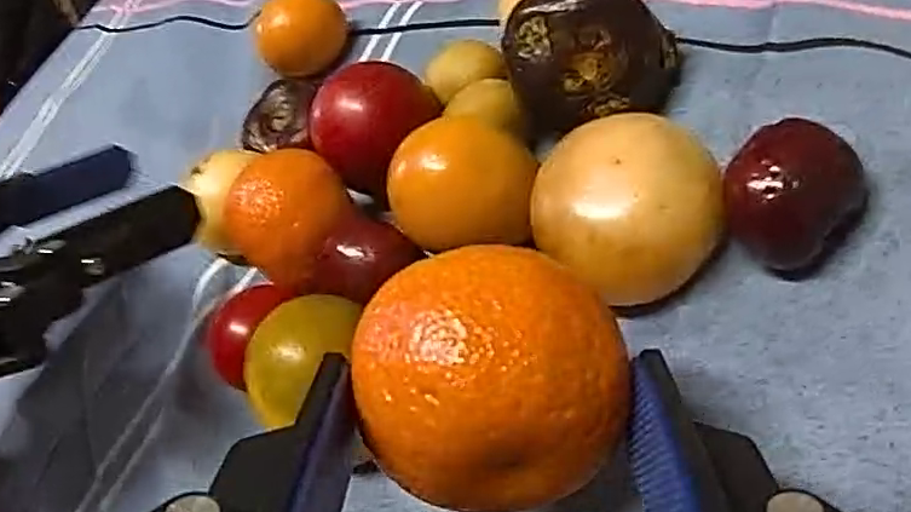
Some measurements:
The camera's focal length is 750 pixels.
**Question:** Out of the larger orange at (490, 362) and the round tan fruit at (624, 208), which is closer in?
**Answer:** Measured from the camera, the closer of the larger orange at (490, 362) and the round tan fruit at (624, 208) is the larger orange.

**Question:** Teleop here, how wide is the larger orange at (490, 362) so I can set the jaws, in mm?
**Answer:** The real width of the larger orange at (490, 362) is roughly 43 mm.

**Question:** Estimate how far the round tan fruit at (624, 208) lies from the larger orange at (490, 362) in the physical scene. I need it in mm.
**Answer:** The Euclidean distance from the larger orange at (490, 362) to the round tan fruit at (624, 208) measures 62 mm.

